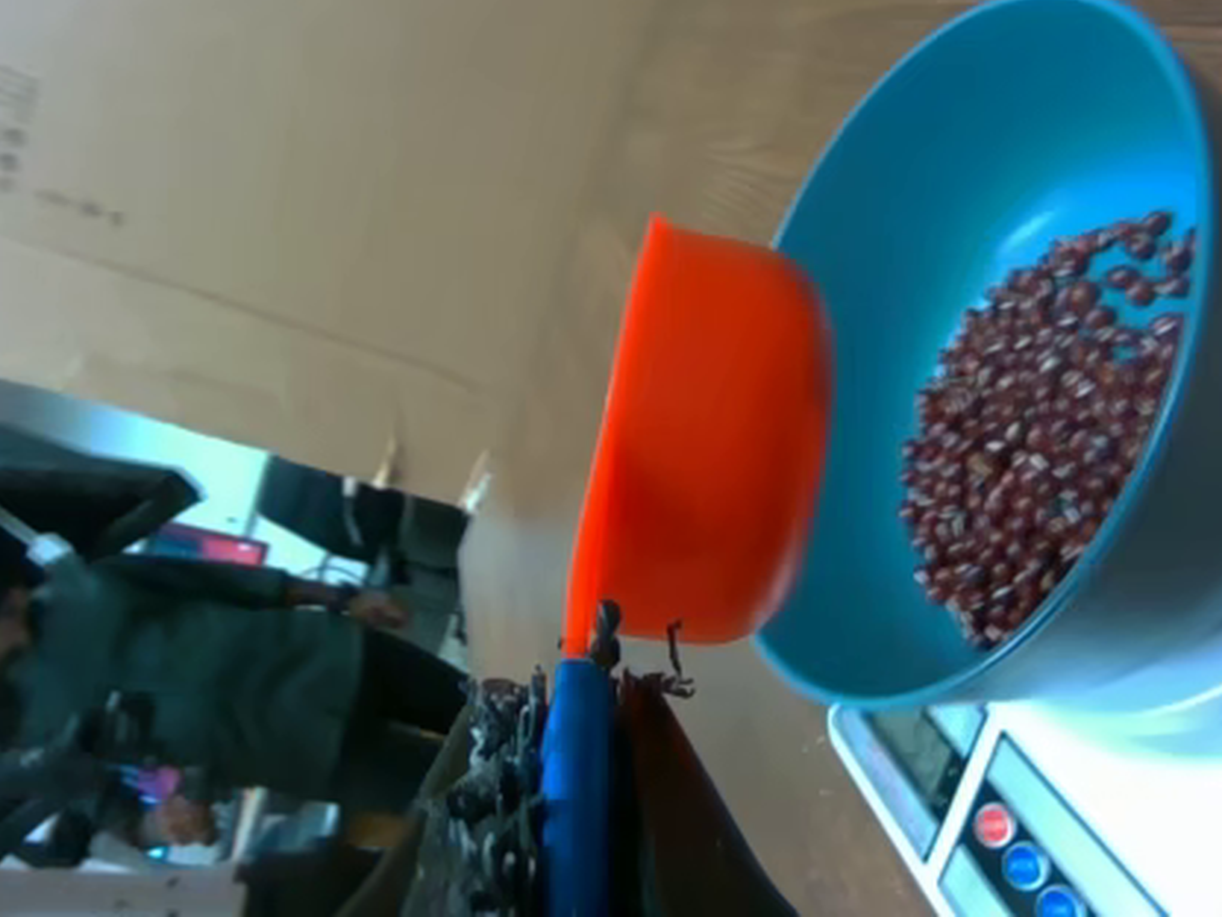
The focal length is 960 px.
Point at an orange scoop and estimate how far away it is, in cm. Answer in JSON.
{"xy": [709, 448], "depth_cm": 12.1}
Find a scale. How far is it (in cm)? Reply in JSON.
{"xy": [1167, 795], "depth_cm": 21.3}
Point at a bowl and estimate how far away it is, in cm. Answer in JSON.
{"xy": [1041, 127], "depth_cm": 25.3}
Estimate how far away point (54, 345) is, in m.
0.953
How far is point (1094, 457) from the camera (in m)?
0.226
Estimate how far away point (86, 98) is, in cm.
86.5
